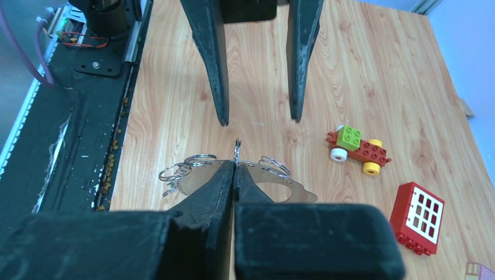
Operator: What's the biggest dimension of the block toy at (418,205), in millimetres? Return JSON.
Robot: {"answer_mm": 104}
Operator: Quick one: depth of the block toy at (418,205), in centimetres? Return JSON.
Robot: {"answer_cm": 40.7}
